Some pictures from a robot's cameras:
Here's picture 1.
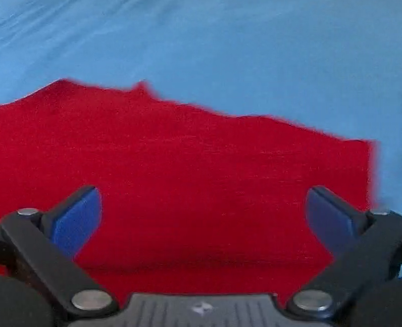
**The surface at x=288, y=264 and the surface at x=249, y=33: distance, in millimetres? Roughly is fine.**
303

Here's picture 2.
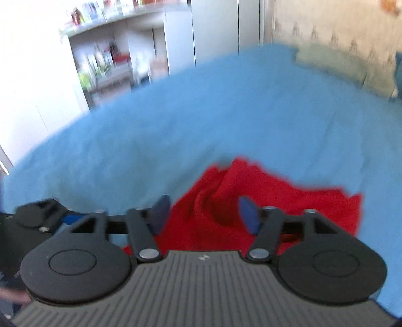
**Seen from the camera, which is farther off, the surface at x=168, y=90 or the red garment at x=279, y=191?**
surface at x=168, y=90

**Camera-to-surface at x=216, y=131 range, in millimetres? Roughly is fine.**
390

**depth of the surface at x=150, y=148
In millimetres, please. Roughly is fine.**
354

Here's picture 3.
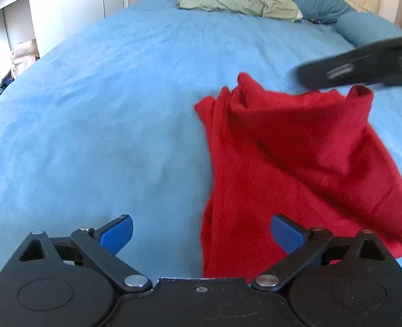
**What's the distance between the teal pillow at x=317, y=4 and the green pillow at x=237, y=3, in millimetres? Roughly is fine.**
615

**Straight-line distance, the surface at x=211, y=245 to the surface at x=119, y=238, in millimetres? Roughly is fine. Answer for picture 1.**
50

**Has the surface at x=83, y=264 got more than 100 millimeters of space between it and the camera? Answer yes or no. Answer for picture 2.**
no

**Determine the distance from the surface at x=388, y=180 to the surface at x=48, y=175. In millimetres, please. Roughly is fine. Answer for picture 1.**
223

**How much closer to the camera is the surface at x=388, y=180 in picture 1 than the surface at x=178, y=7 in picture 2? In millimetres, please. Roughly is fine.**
444

